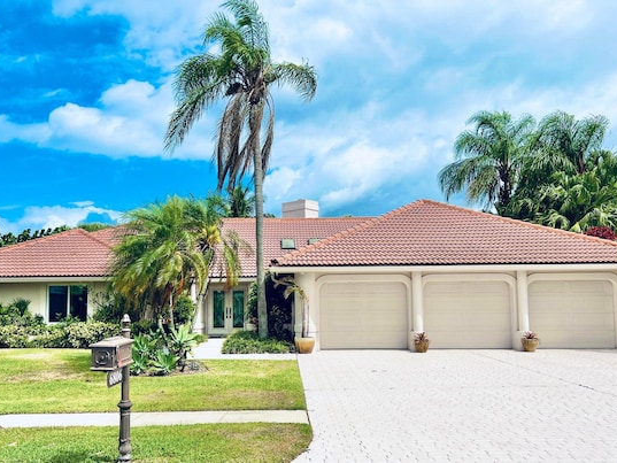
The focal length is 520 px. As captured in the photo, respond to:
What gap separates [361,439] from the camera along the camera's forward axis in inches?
275

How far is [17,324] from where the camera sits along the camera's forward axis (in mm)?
19647

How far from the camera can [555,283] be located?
57.0 feet

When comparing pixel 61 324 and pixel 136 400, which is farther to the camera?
pixel 61 324

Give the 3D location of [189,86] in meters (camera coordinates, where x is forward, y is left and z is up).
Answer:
(18.32, 4.21, 5.09)

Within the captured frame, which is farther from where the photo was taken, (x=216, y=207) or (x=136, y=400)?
(x=216, y=207)

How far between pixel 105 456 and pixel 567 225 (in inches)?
863

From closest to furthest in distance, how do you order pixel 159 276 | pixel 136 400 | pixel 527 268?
pixel 136 400
pixel 159 276
pixel 527 268

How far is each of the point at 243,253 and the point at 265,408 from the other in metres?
15.5

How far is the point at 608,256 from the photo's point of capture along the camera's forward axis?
16770mm

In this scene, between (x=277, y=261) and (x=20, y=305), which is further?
(x=20, y=305)

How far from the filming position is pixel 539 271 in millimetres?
17143

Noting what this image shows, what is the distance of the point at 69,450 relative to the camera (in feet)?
20.9

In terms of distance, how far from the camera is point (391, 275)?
17.5 metres

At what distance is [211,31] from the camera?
17.6 m

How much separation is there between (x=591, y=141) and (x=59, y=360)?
25245 mm

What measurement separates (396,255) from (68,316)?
42.3ft

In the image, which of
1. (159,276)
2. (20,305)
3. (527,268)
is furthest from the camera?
(20,305)

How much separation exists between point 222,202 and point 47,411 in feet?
27.9

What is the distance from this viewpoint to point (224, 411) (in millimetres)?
8587

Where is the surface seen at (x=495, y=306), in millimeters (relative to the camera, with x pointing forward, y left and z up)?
(17434, -6203, -2476)

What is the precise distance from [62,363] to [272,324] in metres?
7.18

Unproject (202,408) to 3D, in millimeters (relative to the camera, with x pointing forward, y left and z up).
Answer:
(8807, 1788, -2991)
